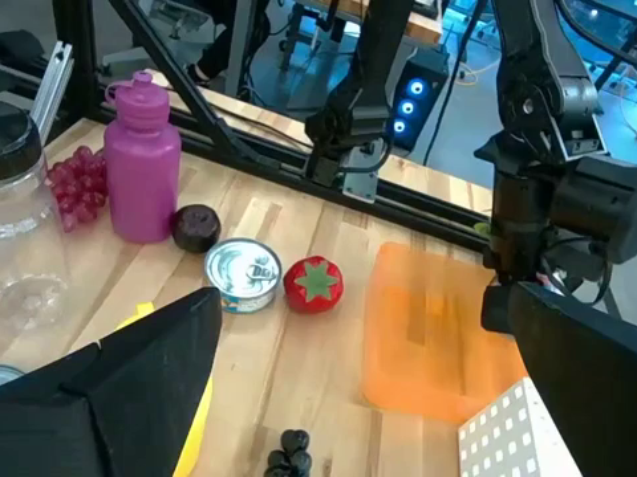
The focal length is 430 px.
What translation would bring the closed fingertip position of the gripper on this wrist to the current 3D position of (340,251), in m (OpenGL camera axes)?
(0.016, 0.001, -0.477)

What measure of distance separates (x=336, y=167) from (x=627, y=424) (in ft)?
1.864

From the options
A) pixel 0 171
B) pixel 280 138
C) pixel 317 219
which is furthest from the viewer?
pixel 280 138

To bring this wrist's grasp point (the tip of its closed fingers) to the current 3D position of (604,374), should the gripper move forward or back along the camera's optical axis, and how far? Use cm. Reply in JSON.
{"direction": "back", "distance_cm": 3.5}

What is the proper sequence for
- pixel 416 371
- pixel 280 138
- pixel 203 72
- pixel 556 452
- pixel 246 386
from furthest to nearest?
pixel 203 72, pixel 280 138, pixel 416 371, pixel 246 386, pixel 556 452

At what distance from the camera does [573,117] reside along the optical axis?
33.5 cm

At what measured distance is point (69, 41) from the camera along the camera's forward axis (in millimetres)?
560

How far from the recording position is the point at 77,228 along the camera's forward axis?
0.501 metres

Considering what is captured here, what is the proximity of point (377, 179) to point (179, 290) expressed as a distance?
34.6 cm

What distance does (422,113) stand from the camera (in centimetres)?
229.9

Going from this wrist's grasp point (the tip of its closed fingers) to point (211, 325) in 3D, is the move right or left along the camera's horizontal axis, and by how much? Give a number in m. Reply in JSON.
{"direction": "left", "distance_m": 0.039}

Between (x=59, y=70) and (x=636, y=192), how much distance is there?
649 mm

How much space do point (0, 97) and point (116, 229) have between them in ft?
1.050

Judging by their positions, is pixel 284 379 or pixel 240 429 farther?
pixel 284 379

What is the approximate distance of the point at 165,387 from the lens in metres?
0.079

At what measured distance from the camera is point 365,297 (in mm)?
541

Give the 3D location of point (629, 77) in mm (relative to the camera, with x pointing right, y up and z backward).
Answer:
(3248, 1681, -4316)

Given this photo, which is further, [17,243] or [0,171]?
[17,243]

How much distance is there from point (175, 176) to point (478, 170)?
2434mm

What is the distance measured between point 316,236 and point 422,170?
28.5 centimetres

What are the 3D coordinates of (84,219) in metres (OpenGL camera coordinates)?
(-0.266, 0.022, -0.498)

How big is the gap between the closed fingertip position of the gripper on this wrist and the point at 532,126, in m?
0.304

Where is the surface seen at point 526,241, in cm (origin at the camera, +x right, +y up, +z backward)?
(19.6, -0.3, -39.9)

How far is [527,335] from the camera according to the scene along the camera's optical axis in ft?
0.321

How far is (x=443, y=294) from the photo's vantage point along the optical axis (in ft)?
1.899

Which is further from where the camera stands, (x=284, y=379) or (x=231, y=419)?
(x=284, y=379)

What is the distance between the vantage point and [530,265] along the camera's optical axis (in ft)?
1.364
